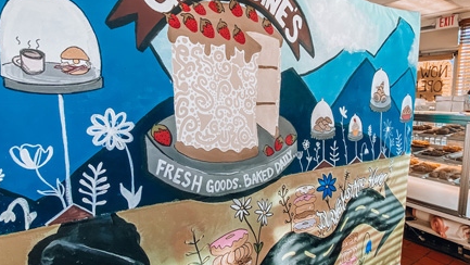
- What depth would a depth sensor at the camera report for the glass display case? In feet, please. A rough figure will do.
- 10 feet
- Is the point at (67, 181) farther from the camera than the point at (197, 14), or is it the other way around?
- The point at (197, 14)
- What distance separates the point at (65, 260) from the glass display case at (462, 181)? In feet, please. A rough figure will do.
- 10 feet
